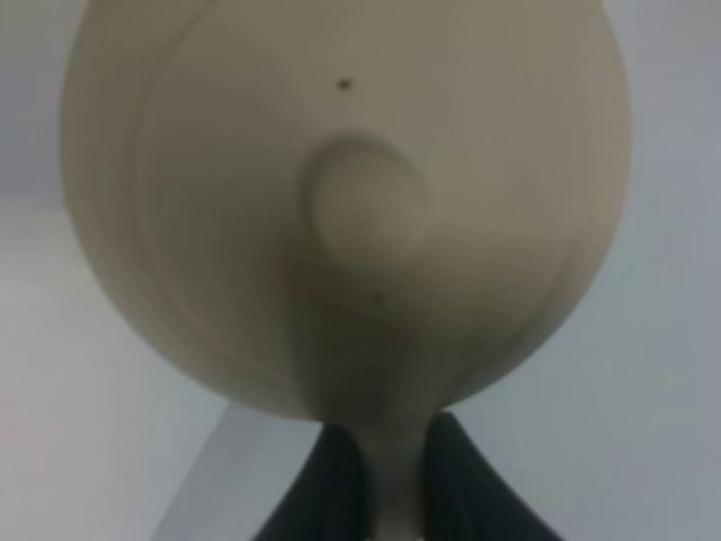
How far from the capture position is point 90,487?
1.005 ft

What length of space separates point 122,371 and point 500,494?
0.216 meters

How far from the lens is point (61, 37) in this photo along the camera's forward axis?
0.157m

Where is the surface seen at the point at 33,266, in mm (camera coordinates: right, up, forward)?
(-97, 1, 204)

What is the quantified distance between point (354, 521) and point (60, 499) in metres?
0.247

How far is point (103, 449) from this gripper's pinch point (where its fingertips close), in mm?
217

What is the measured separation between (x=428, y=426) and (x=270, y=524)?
0.034 meters

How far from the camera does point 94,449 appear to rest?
29.4 centimetres

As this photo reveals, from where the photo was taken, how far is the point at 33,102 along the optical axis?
0.164m

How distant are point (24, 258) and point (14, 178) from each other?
0.031 m

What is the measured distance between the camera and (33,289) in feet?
0.690

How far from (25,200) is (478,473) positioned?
0.480 ft

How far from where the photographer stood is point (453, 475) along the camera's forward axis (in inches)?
3.66

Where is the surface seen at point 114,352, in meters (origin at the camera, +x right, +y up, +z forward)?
(-0.094, -0.030, 0.261)

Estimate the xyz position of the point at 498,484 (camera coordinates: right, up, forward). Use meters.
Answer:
(0.018, -0.028, 0.092)

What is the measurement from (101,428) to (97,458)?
1.8 cm

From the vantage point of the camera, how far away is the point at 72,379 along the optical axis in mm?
254

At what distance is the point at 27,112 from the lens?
6.50 inches

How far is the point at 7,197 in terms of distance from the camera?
17.9 cm
